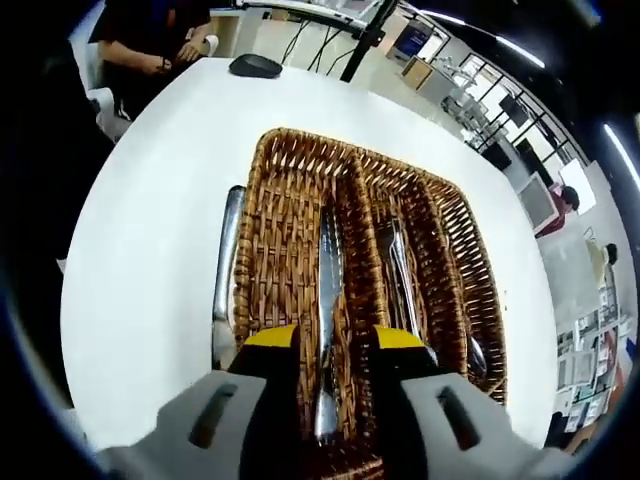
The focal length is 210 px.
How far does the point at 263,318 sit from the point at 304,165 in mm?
142

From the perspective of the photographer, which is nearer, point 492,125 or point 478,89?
point 492,125

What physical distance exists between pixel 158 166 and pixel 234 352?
0.614 ft

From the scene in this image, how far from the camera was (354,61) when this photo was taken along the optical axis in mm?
476

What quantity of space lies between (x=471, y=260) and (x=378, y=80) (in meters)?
4.119

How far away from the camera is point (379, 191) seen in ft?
0.769

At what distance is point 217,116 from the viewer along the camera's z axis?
0.207 m

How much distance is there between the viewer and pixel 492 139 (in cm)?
326.5

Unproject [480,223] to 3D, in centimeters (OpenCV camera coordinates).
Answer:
(28.7, -1.7, 33.7)

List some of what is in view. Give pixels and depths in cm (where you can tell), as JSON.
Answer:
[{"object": "black mouse", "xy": [255, 65], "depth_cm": 26.2}, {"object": "brown wicker tray", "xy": [299, 142], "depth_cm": 17.0}, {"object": "spoon", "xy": [477, 355], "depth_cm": 16.5}, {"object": "white table", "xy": [150, 200]}]

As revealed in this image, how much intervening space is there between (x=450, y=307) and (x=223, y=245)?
0.653 feet

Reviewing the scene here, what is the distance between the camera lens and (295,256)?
165 millimetres

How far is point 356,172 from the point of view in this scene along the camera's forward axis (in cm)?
17.6

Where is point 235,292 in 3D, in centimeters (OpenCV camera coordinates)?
(-4.9, 3.0, 9.6)

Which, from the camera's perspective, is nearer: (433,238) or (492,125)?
(433,238)

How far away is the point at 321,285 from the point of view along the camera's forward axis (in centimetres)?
16.1

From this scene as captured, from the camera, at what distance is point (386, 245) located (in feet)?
0.643

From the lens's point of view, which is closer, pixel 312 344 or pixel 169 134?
pixel 312 344
